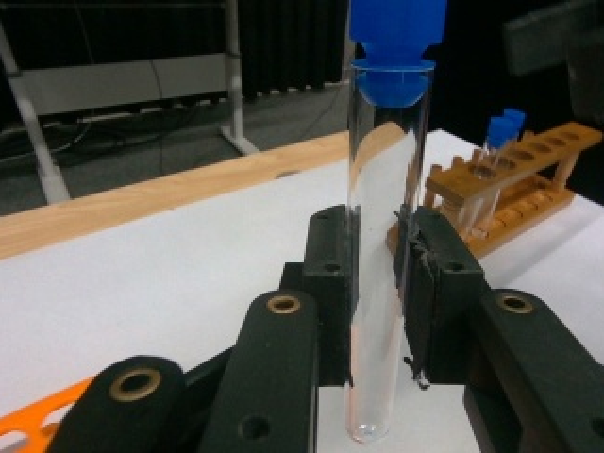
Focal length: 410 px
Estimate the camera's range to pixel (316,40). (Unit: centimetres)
Roughly 242.6 centimetres
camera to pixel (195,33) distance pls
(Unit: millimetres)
Roughly 1948 millimetres
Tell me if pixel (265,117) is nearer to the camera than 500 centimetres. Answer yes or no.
Yes
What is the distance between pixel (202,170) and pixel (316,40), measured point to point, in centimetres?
Roughly 219.4 centimetres
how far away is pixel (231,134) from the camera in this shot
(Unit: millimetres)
Roughly 1928 millimetres
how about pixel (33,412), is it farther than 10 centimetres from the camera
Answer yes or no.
Yes
